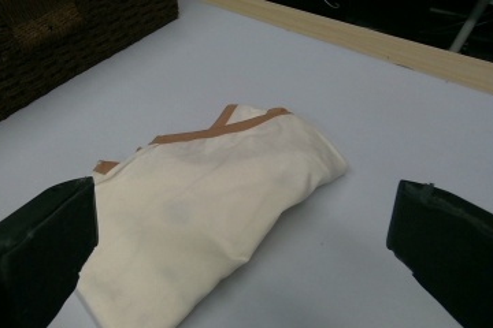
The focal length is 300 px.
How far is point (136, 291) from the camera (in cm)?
20.6
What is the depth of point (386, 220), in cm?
23.1
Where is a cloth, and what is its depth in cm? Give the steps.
Position in the image: (193, 200)
Opposite edges: (81, 296), (285, 109)
Apparent size = sqrt((285 - 81)**2 + (296 - 109)**2) = 277 px
True size ~ 22.9 cm
Distance from the camera = focal length * true size / apparent size = 300 * 22.9 / 277 = 24.8 cm
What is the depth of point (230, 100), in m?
0.332
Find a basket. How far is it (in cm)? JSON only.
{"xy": [7, 47], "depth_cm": 31.5}
